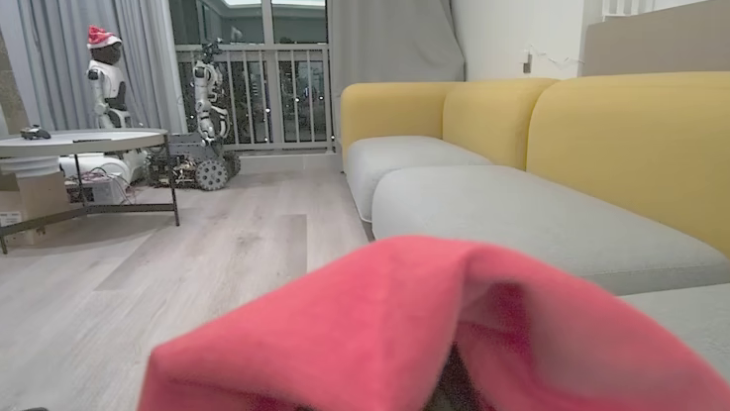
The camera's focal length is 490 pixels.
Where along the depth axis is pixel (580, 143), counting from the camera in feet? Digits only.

4.9

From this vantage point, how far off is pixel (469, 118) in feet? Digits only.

8.0

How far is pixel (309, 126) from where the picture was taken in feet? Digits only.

13.1

